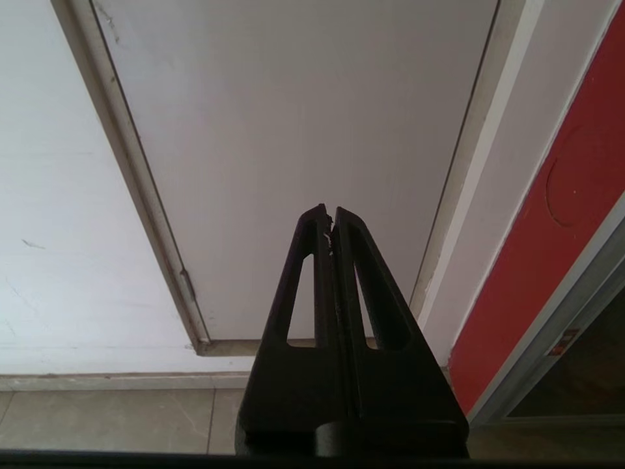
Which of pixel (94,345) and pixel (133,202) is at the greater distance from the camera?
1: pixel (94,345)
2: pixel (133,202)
1: pixel (94,345)
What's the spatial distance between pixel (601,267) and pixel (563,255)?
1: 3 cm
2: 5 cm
2: 5 cm
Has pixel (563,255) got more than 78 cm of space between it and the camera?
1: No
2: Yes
1: No
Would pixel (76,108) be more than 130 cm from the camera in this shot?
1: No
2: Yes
1: No
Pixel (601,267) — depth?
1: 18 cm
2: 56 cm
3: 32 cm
2: 56 cm
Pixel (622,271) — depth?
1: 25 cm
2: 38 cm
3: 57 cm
3: 57 cm
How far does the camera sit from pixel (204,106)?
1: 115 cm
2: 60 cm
2: 60 cm
